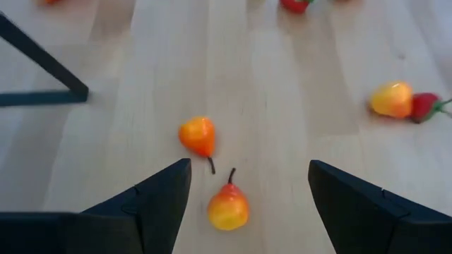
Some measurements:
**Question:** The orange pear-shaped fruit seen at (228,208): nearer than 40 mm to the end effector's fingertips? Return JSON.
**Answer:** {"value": false}

